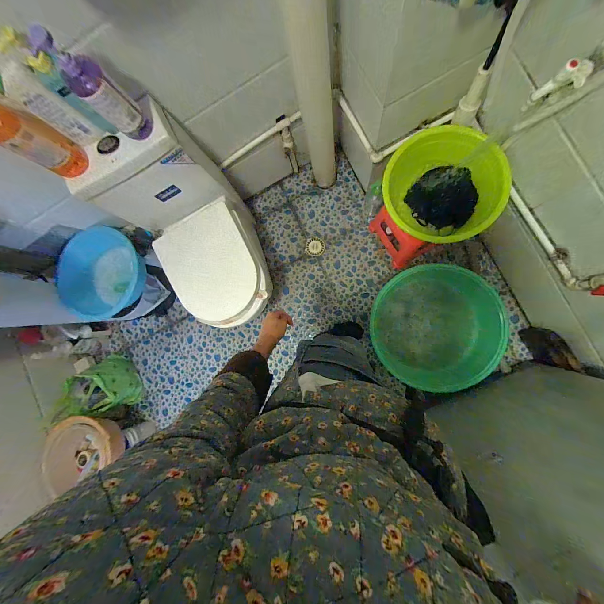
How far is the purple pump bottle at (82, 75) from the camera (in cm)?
61.7
